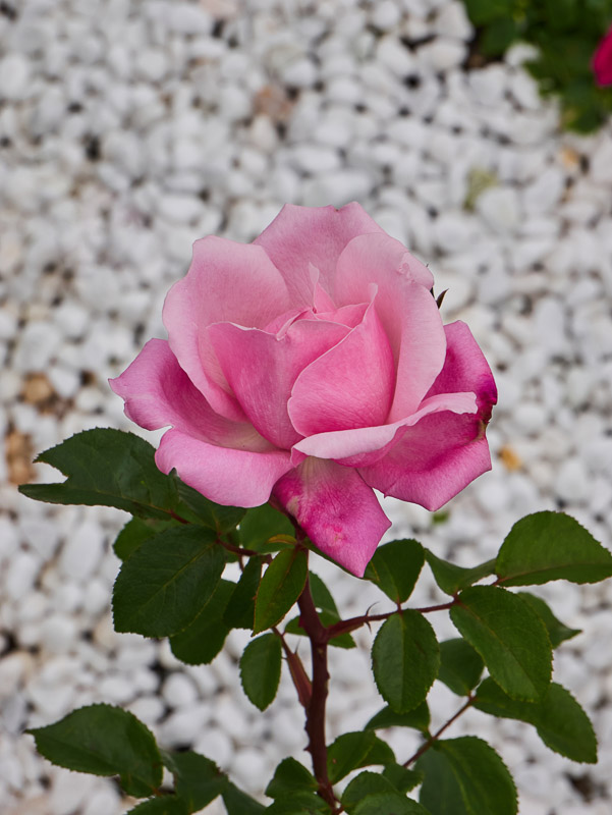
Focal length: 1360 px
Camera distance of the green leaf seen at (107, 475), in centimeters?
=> Around 36.8 centimeters
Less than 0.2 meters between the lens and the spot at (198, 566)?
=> No
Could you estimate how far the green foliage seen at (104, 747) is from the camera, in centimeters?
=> Around 42.2 centimeters
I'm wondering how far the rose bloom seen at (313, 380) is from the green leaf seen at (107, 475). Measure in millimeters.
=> Around 76 millimeters
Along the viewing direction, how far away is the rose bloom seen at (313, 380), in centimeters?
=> Around 32.2 centimeters
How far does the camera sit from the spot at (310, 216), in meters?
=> Around 0.358 meters
